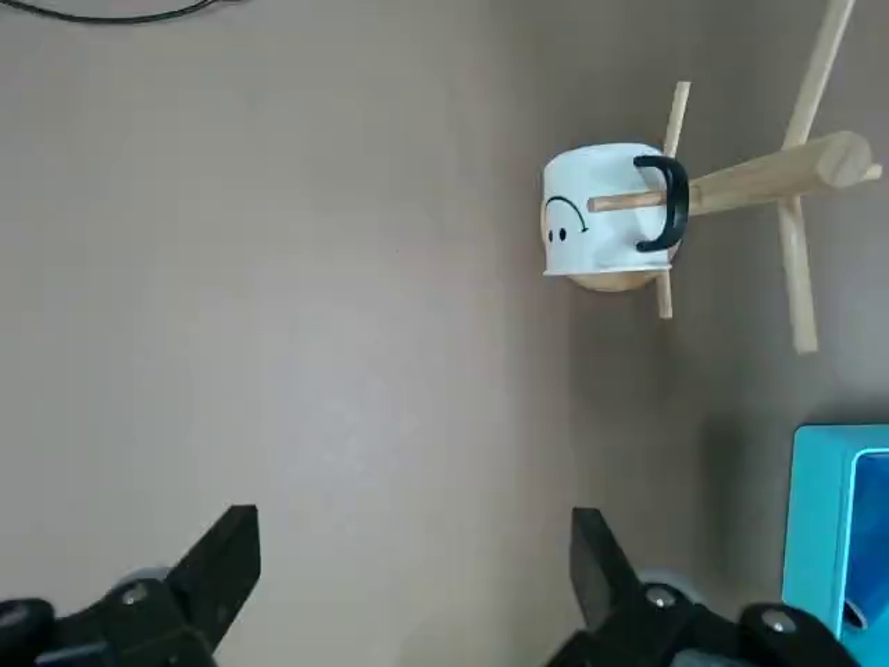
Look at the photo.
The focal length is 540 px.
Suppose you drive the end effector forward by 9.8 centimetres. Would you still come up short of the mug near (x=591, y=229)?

Yes.

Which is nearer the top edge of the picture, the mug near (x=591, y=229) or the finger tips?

The mug near (x=591, y=229).

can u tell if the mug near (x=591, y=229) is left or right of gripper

Right.

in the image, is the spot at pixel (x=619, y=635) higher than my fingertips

No.

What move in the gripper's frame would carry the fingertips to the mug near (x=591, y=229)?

9.7 centimetres right, then 9.7 centimetres up, then 20.4 centimetres forward.

